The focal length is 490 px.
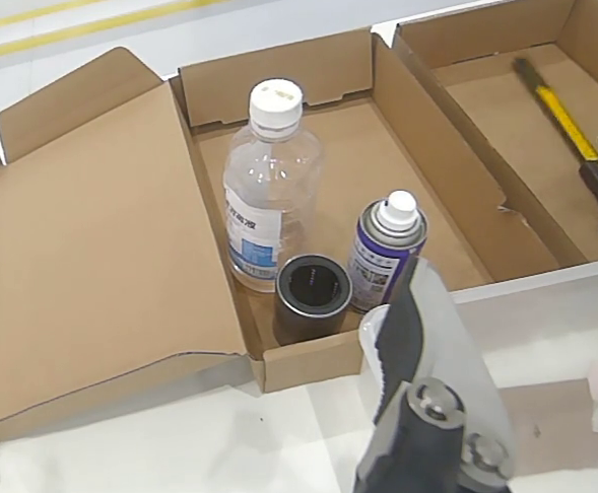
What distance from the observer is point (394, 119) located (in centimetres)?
53.1

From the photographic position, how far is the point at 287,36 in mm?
2041

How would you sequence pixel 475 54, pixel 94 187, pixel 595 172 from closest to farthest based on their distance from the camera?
pixel 94 187 → pixel 595 172 → pixel 475 54

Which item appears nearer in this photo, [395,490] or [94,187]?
[395,490]

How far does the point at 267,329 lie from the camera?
40.0 centimetres

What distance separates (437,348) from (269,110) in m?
0.20

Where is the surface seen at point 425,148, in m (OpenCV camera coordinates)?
(0.114, -0.091, 0.494)

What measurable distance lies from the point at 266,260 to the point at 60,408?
178 millimetres

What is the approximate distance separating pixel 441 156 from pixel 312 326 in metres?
0.22

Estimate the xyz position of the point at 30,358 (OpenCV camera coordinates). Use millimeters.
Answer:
(-207, 91, 347)

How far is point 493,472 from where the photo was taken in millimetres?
93

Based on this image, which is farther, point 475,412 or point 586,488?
point 586,488

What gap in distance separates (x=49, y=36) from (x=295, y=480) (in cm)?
231.7

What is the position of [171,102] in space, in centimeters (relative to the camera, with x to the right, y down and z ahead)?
(-12.0, -14.0, 45.7)

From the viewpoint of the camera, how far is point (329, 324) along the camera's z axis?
340 mm

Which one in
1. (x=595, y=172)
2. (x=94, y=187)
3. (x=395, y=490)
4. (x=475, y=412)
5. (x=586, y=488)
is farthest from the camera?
(x=595, y=172)

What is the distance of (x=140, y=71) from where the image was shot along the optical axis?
1.532 ft

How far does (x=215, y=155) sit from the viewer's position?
50.6cm

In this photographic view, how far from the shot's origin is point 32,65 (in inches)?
76.21

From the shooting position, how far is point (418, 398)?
0.307ft

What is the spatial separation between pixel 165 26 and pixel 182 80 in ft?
6.11

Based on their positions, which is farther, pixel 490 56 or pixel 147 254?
pixel 490 56

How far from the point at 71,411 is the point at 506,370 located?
12.17 inches
